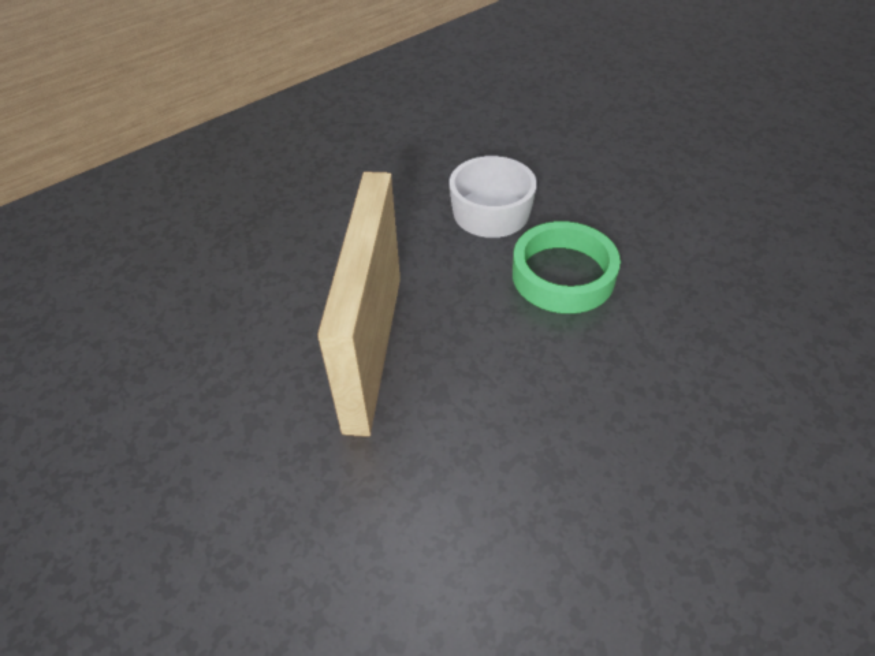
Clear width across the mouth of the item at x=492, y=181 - 2.9 inches
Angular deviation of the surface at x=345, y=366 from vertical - 0 degrees
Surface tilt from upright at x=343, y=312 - 90 degrees
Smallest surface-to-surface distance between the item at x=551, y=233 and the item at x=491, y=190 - 0.9 inches
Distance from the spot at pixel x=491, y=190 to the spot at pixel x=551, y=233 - 4.0 inches
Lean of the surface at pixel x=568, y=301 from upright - 1 degree
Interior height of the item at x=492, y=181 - 1.4 inches
